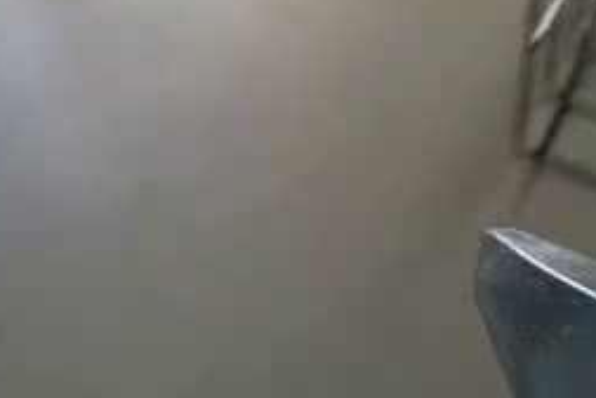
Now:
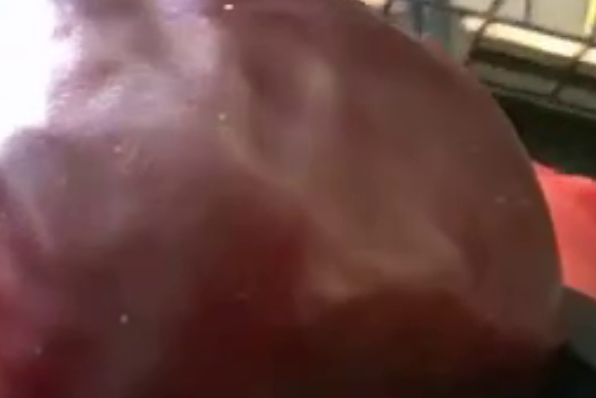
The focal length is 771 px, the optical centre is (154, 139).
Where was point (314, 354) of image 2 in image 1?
moved
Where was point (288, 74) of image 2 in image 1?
moved
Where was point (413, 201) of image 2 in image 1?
moved
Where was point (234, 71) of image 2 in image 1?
moved
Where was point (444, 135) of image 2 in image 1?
moved
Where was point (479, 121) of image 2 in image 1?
moved
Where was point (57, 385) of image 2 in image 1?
moved
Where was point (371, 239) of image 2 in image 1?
moved
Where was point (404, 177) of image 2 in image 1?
moved
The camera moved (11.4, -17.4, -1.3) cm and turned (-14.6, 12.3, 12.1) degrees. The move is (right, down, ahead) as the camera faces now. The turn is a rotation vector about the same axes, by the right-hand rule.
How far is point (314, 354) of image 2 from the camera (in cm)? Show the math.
Same point in image 1: it moved, so can't triangulate
Estimated depth ≈ 6.2 cm
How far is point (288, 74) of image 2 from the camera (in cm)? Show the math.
Same point in image 1: it moved, so can't triangulate
Estimated depth ≈ 6.6 cm
